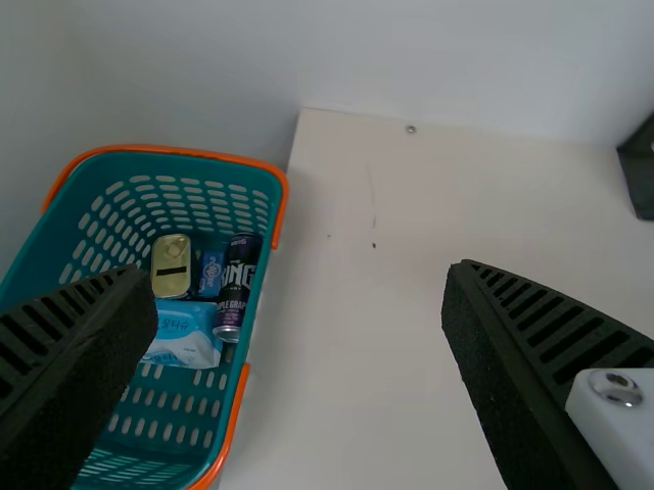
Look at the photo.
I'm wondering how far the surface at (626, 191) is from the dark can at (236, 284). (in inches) ~22.2 in
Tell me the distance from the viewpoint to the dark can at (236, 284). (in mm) Looks like 555 mm.
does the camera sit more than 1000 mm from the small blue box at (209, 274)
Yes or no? no
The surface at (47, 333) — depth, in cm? I'd say 8.6 cm.
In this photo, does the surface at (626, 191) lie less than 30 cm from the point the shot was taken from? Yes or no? no
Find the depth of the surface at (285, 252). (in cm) Roughly 49.5 cm from the viewpoint.
